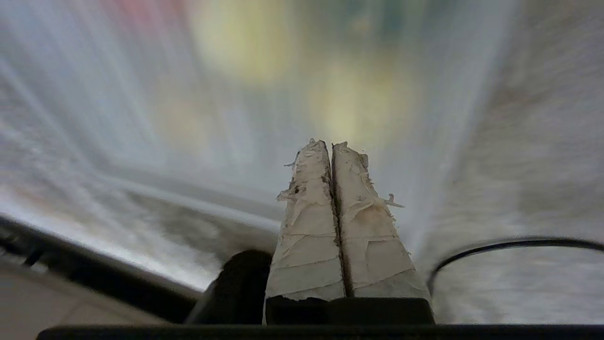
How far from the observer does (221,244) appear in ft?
1.701

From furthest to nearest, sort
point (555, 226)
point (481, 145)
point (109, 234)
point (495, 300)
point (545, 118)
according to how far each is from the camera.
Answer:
point (109, 234) > point (495, 300) > point (555, 226) > point (481, 145) > point (545, 118)

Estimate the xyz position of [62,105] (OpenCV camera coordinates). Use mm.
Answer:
(-291, -80, 366)

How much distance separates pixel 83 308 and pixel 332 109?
4.523 ft

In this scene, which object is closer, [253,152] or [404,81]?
[404,81]

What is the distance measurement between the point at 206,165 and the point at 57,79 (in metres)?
0.184

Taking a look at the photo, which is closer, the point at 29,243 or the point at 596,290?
the point at 596,290

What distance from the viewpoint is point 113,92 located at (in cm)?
31.5

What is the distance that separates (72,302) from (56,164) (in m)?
0.969

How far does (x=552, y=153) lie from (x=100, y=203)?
0.670 m

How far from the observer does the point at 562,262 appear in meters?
0.270

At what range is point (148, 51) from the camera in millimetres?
259

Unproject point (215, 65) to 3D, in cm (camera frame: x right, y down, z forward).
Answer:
(-7.0, -8.6, 24.8)

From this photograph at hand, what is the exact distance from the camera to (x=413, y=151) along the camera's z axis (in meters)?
0.241

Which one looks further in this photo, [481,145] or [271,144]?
[271,144]

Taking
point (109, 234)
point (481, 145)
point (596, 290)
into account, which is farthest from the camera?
point (109, 234)

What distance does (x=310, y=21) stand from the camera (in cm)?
19.8

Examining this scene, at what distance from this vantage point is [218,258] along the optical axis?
22.47 inches

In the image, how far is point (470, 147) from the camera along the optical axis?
219mm

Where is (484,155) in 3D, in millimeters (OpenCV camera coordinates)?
(135, -12, 220)

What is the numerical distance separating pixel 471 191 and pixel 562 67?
0.112 meters

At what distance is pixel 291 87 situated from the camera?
23.9cm

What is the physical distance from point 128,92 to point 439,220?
333 millimetres
